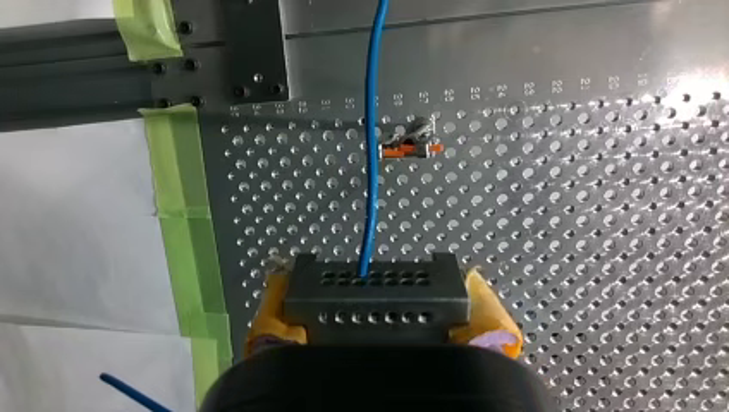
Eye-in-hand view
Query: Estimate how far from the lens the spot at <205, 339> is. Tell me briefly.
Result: The range from the camera to the spot at <205, 339> is 19.6 in.
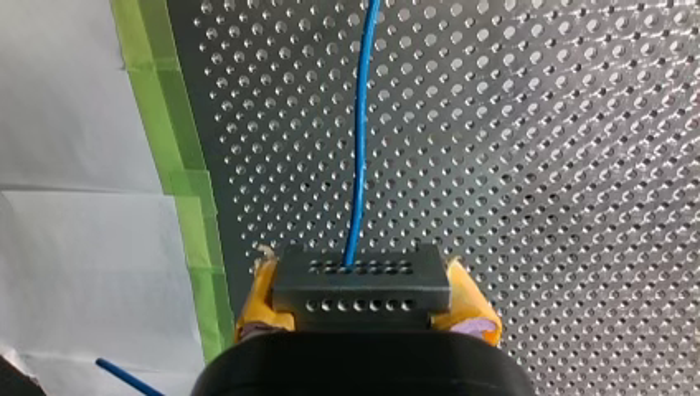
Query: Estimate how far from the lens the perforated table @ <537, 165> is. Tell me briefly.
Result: The range from the camera to the perforated table @ <537, 165> is 16.7 in.
